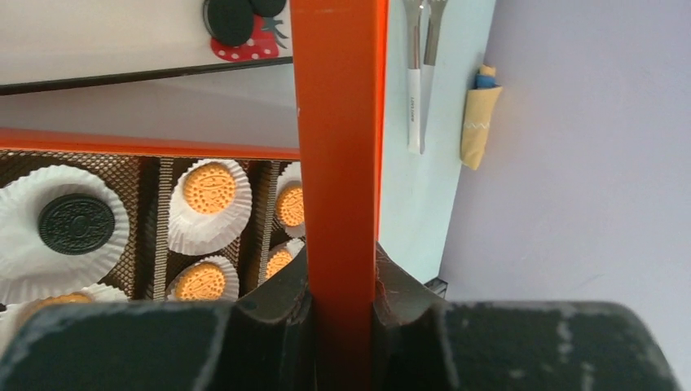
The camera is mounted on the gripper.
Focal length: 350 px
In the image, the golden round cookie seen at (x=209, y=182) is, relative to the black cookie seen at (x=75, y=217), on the right.
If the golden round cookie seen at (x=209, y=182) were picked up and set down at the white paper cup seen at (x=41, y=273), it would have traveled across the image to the left.
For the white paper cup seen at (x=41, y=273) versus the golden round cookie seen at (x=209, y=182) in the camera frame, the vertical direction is down.
